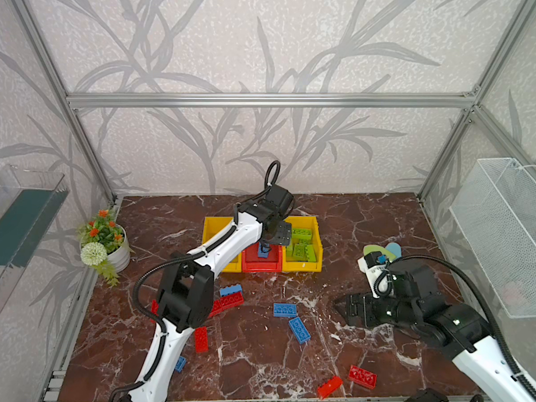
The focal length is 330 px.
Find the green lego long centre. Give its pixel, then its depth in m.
(303, 252), 1.033 m
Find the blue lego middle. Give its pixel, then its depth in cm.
(286, 310), 92.5 cm
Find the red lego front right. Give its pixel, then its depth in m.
(367, 379), 0.810 m
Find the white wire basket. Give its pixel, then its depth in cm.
(529, 271), 77.9 cm
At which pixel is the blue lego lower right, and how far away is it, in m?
(301, 332), 0.878 m
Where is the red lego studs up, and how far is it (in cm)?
(201, 346), 85.6 cm
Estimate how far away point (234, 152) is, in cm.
113.1
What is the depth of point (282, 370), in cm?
83.7
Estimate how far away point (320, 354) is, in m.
0.864
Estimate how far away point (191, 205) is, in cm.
121.3
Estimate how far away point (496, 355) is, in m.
0.474
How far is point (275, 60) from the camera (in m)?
0.897
